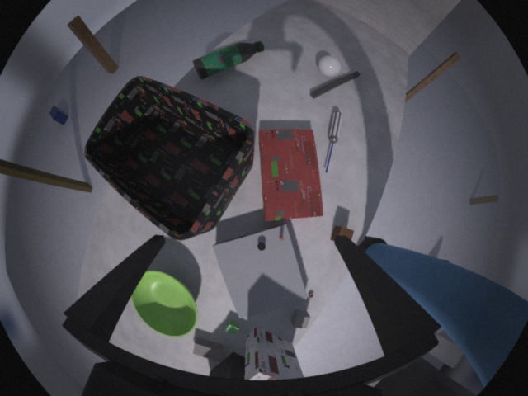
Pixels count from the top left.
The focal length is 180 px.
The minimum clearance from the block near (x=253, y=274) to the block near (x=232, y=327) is 0.03 m.
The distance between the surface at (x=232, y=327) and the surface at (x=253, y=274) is 0.13 m.
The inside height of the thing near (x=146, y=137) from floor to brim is 0.11 m.
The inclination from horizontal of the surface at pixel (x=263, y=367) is 90°.
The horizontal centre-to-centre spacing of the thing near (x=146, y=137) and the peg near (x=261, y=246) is 0.23 m.
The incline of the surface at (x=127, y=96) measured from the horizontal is 90°.
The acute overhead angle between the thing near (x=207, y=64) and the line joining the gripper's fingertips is 30°.
